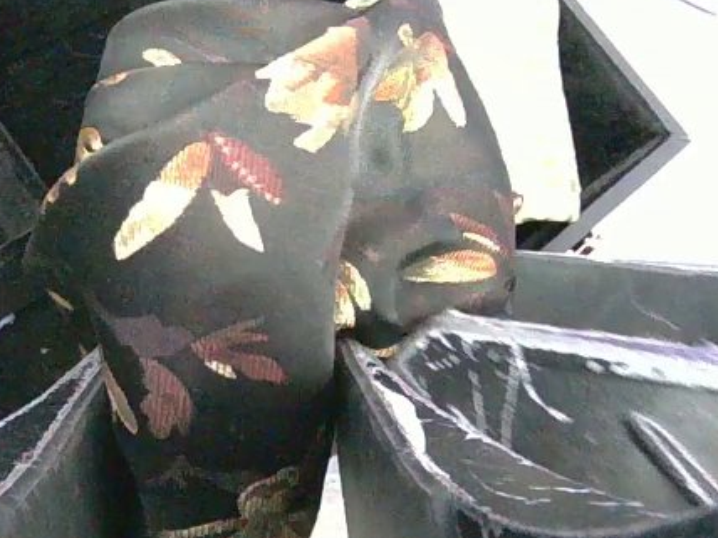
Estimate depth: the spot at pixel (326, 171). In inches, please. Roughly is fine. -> approx. 4 inches
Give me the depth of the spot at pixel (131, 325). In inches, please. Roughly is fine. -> approx. 4 inches
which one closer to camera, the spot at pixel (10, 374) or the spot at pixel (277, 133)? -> the spot at pixel (277, 133)
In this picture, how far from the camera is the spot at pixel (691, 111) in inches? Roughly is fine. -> approx. 15 inches
